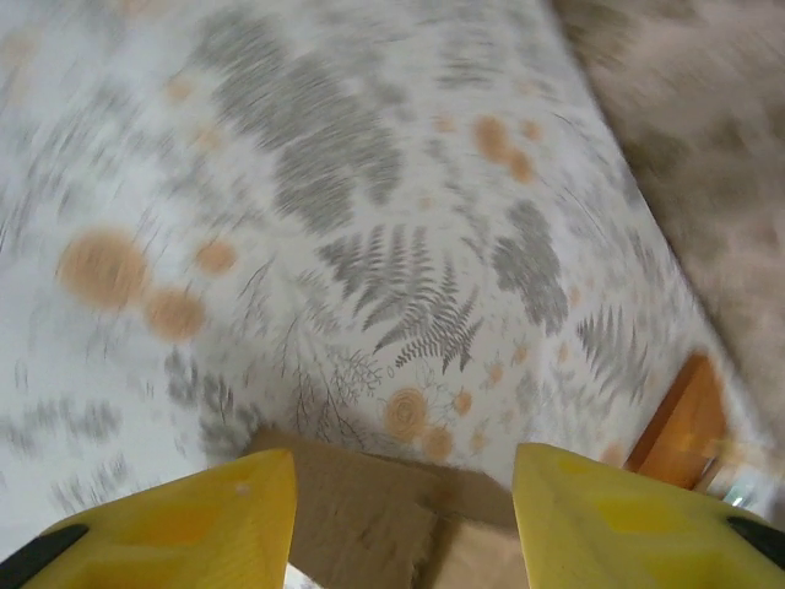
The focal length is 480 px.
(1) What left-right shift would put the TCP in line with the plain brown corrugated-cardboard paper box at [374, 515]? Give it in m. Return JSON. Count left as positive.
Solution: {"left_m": 0.010}
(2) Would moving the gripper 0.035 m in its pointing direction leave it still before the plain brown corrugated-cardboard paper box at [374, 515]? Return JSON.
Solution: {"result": true}
